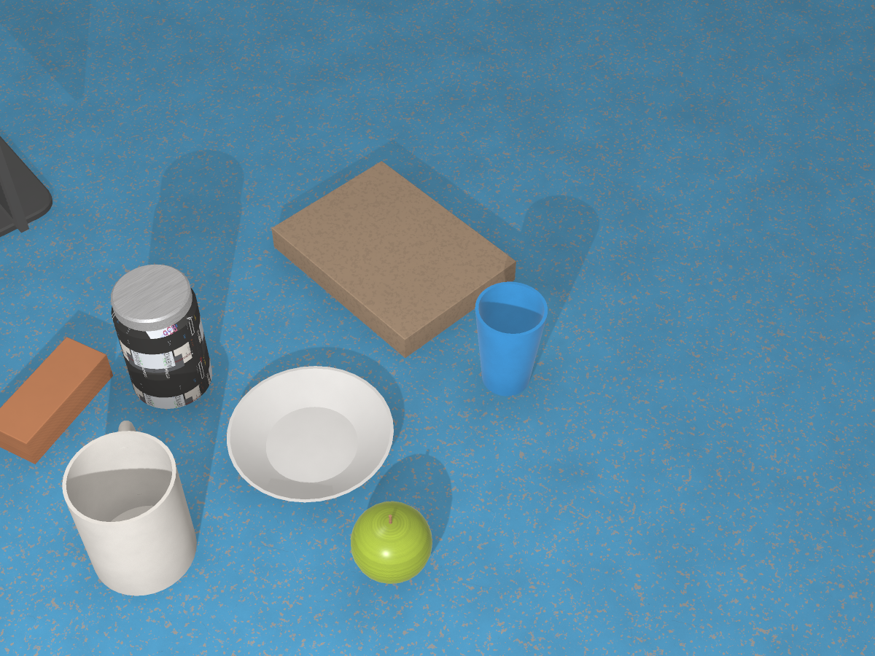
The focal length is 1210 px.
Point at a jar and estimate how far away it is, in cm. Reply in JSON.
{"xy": [161, 336], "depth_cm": 104.9}
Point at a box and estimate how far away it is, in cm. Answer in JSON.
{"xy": [52, 399], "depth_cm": 109.7}
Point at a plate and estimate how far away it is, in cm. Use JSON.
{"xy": [310, 434], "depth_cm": 111.1}
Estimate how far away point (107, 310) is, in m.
1.211
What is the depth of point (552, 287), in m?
1.235
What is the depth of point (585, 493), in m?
1.076
